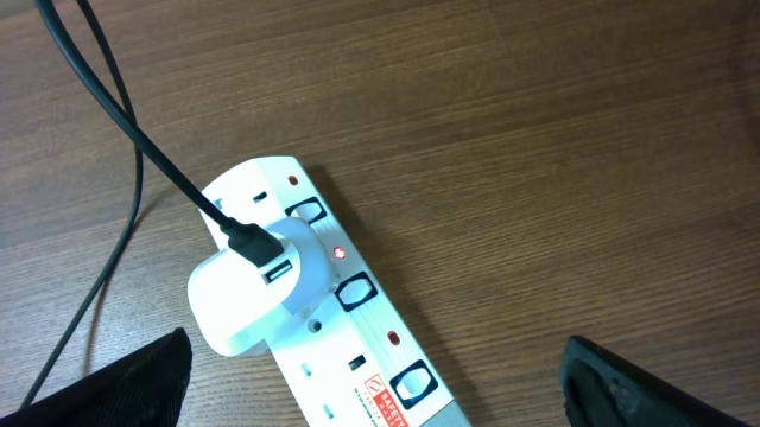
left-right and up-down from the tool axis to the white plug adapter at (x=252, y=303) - Left by 0.056 m, down by 0.038 m
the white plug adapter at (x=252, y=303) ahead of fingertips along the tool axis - 0.069 m
